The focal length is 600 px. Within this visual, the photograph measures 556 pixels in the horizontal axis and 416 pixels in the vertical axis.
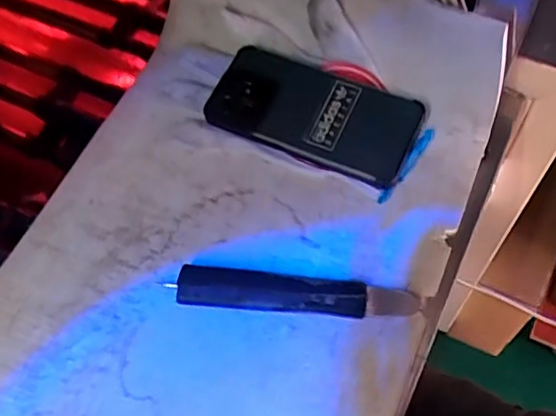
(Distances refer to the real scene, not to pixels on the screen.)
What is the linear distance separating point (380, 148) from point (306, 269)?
11.2 cm

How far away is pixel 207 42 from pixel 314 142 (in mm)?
139

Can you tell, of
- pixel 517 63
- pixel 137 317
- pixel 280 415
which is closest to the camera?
pixel 280 415

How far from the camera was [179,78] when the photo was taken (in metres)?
0.507

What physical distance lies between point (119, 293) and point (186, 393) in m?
0.088

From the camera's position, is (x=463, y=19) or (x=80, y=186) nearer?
(x=463, y=19)

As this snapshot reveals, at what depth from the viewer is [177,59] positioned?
1.696ft

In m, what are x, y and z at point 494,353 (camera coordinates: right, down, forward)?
(0.398, 0.268, 1.082)

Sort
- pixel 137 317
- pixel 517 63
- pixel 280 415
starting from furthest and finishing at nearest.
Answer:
pixel 517 63 → pixel 137 317 → pixel 280 415

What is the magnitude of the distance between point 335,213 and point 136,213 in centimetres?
15.0

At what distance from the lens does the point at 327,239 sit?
44.2 cm

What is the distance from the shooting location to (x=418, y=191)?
46.5 centimetres

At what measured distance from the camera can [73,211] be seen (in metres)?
0.465

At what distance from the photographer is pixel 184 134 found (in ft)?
1.594

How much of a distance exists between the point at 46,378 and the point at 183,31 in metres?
0.299

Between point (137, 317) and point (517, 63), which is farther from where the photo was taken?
point (517, 63)

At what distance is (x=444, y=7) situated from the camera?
0.413m

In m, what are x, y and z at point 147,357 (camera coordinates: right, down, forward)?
(-0.088, 0.101, 0.412)

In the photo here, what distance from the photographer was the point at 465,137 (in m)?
0.466

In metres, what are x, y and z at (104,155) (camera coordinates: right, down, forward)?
(-0.139, -0.042, 0.490)

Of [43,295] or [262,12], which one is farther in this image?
[262,12]

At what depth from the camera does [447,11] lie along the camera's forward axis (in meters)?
0.415

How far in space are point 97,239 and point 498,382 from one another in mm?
872
